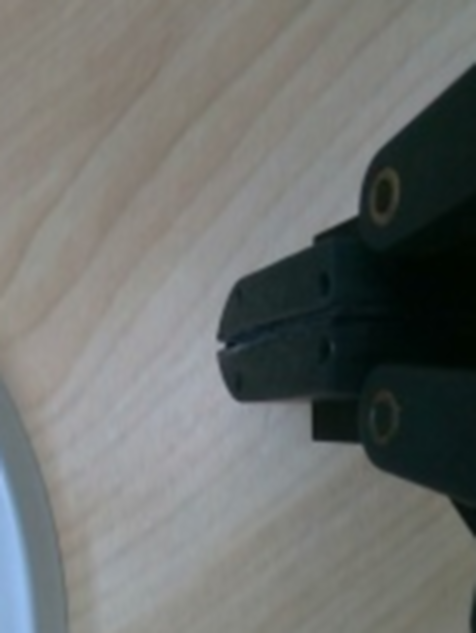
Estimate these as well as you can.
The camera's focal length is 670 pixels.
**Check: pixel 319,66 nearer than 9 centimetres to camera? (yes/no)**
No.

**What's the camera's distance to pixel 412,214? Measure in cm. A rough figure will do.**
Around 7 centimetres.

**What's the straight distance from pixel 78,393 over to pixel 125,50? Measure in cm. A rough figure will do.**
Around 7 centimetres.

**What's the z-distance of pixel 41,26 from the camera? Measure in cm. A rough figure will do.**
Around 15 centimetres.

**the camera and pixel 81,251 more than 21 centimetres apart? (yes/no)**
No.

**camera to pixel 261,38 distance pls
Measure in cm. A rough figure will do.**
Around 14 centimetres.

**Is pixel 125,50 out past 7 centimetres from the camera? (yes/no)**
Yes.

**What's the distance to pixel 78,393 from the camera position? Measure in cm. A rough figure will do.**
Around 14 centimetres.

